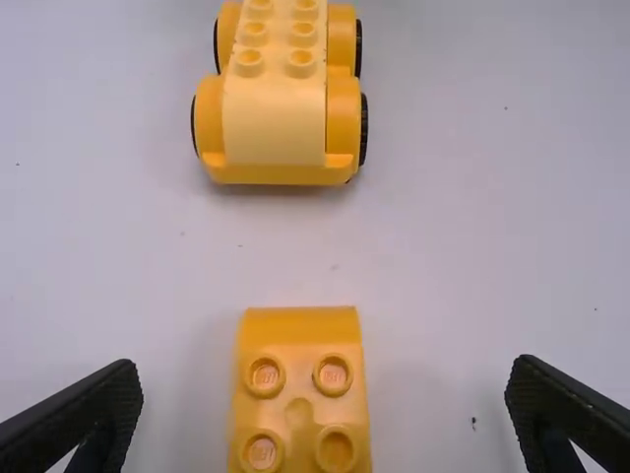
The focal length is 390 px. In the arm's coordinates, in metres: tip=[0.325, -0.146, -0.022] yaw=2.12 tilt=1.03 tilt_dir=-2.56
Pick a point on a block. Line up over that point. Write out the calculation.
Block: pixel (300, 404)
Spot straight below the gripper: (325, 379)
Gap right in the picture ≈ -0.005 m
Gap up in the picture ≈ -0.006 m
Picture right, in the arm's axes = (cos(yaw), sin(yaw)) = (cos(2.12), sin(2.12)) = (-0.522, 0.853)
Picture up, in the arm's axes = (-sin(yaw), cos(yaw)) = (-0.853, -0.522)
Move = gap right × picture right + gap up × picture up = -0.005 × (-0.522, 0.853) + (-0.006) × (-0.853, -0.522) = (0.008, -0.001) m
Target = tip + move = (0.325, -0.146) + (0.008, -0.001) = (0.333, -0.147) m
Length of the move = √(0.008² + (-0.001)²) = 0.008 m
Lined up to begin with (within 0.02 m)? 0.008 < 0.02, so yes
